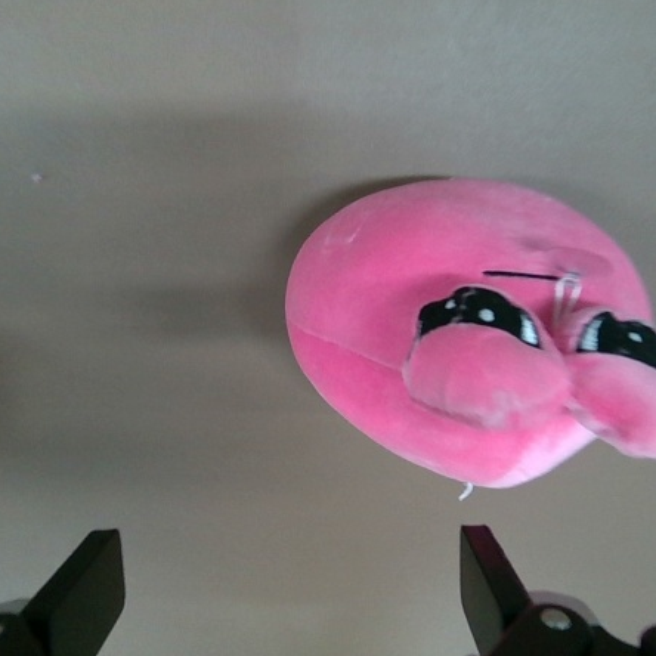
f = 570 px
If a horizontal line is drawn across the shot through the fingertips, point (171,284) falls above it.
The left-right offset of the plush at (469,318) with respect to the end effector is 2.3 inches right.
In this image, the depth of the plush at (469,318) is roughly 7.8 inches.
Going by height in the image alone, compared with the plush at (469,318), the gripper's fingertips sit lower.
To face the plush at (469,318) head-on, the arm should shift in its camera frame up.
